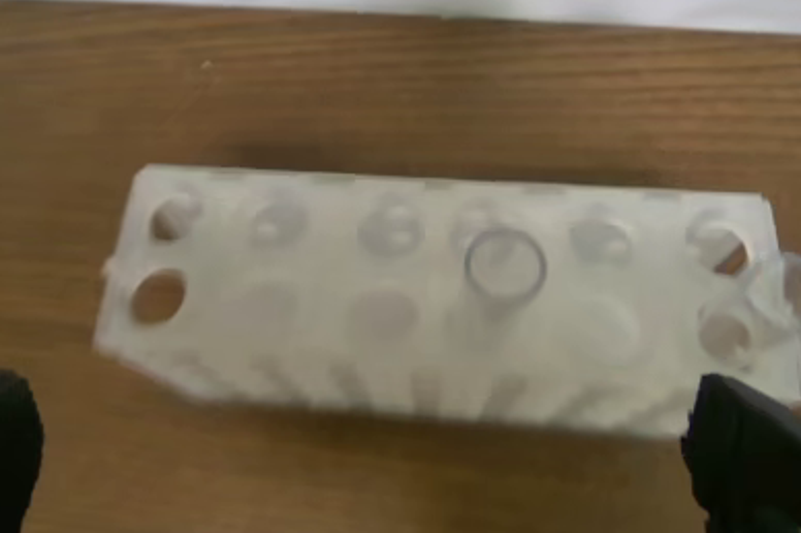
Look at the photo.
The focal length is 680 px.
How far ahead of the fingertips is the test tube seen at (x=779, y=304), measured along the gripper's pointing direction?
69 mm
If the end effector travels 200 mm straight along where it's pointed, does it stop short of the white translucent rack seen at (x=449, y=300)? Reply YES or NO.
NO
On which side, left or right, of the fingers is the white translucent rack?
right
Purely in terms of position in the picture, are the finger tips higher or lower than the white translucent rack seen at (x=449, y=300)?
lower
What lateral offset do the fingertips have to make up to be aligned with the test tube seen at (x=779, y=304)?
right by 101 mm
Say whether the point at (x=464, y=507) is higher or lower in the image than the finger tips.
lower
